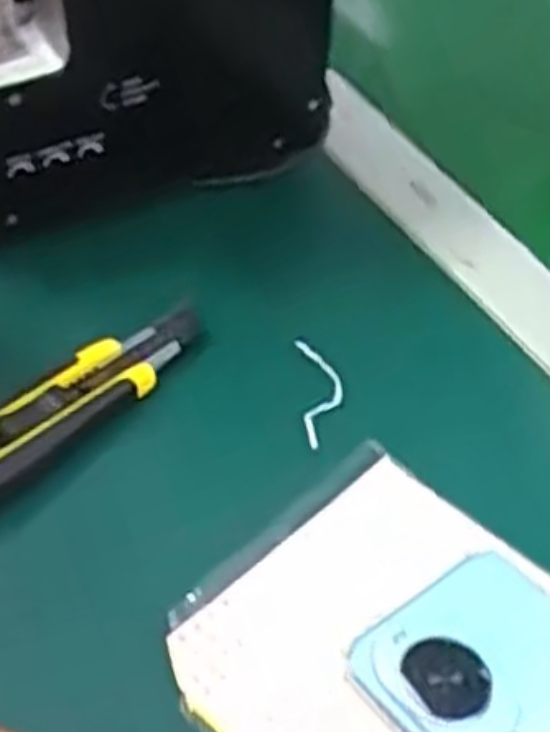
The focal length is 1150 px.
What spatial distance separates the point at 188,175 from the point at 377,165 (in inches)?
3.63

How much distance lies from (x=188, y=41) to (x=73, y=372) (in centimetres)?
15.8

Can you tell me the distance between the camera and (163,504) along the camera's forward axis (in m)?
0.441

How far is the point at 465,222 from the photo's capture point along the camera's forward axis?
55.3 cm

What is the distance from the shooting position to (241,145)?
0.564 meters

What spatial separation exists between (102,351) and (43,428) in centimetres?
4.7

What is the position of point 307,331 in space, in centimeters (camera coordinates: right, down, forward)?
(1.4, -1.5, 49.4)

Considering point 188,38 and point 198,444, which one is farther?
point 188,38

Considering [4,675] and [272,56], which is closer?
[4,675]

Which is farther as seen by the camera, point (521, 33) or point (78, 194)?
point (521, 33)

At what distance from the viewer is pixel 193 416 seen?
45.8cm

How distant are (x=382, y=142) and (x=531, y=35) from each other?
0.313 metres

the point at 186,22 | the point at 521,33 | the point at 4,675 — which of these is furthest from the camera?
the point at 521,33

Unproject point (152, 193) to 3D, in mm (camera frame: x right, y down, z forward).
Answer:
(-59, -82, 549)

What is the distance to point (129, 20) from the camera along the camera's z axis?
1.537 feet

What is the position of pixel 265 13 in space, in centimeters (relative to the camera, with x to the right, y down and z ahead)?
(-0.4, -15.7, 51.8)

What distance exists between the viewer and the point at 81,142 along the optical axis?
50.3 centimetres

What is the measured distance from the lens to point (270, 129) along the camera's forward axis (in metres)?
0.564

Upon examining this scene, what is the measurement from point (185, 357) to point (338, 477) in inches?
3.41

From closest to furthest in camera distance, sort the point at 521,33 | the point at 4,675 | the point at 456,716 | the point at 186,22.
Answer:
1. the point at 456,716
2. the point at 4,675
3. the point at 186,22
4. the point at 521,33

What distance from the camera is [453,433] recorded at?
458 mm

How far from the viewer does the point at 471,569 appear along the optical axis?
0.400m

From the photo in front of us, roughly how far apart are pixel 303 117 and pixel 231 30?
71mm
